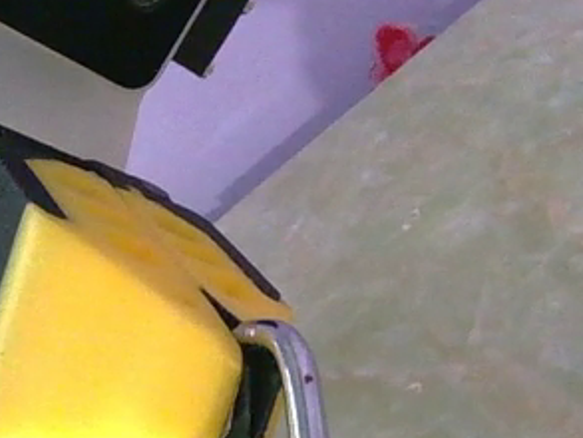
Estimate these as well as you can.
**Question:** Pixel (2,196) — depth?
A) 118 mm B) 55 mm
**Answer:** A) 118 mm

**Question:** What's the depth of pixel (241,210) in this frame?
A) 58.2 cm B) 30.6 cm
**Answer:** A) 58.2 cm

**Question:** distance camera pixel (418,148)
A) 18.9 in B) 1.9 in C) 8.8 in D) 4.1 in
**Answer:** A) 18.9 in

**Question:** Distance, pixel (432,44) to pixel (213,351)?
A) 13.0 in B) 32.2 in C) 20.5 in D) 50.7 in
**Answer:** C) 20.5 in

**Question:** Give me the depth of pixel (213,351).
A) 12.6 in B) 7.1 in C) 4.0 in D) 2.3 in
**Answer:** C) 4.0 in

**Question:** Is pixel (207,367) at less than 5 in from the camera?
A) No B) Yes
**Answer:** B) Yes

